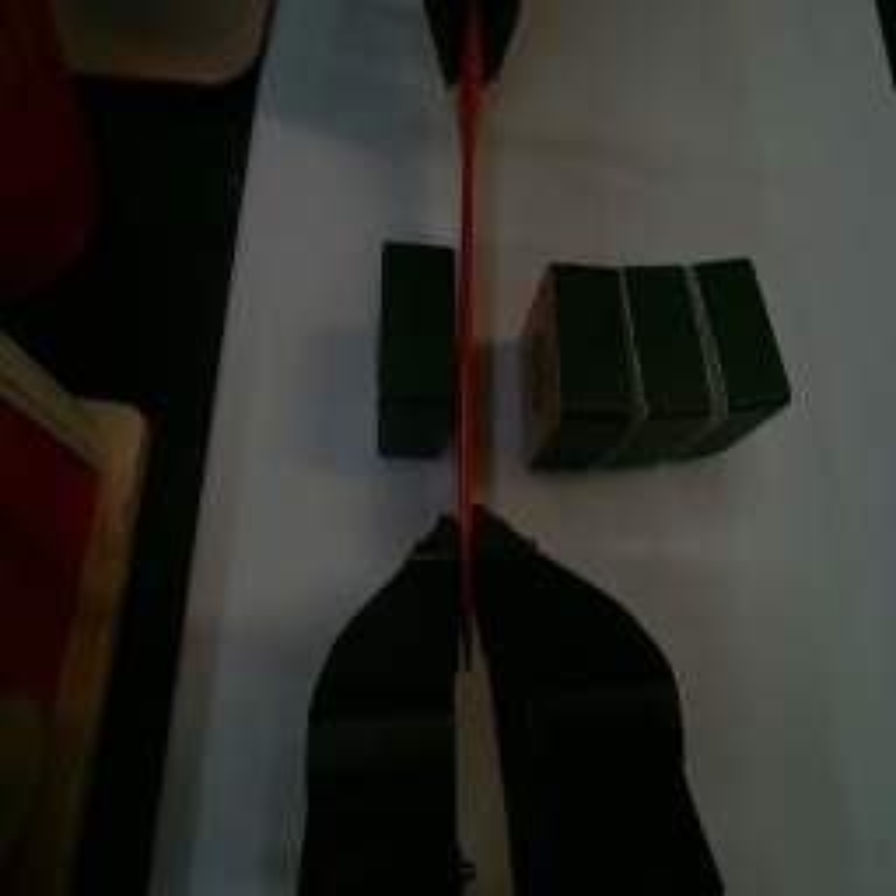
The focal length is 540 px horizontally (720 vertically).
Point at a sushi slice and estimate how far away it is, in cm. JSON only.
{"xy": [414, 344], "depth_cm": 13.0}
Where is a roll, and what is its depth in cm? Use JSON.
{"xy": [656, 358], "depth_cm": 13.2}
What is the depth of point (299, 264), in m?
0.166
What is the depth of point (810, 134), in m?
0.200
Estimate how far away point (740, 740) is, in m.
0.147
